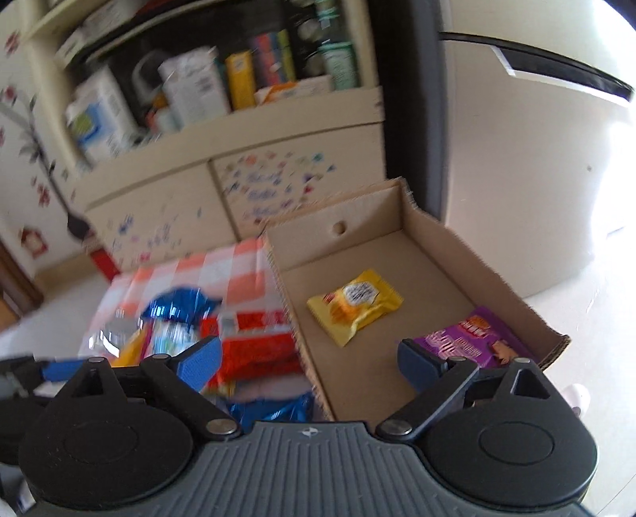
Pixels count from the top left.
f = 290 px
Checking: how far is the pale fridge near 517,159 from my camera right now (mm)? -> The camera is 329 millimeters from the pale fridge near 517,159.
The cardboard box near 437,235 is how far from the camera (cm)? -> It's 32.1 centimeters away.
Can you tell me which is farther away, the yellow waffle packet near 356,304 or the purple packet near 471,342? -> Farther: the yellow waffle packet
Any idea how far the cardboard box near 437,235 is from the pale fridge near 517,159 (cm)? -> About 19.5 centimeters apart.
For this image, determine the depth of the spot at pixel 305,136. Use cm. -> Close to 39.5 centimeters.
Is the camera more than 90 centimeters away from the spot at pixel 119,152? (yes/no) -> no
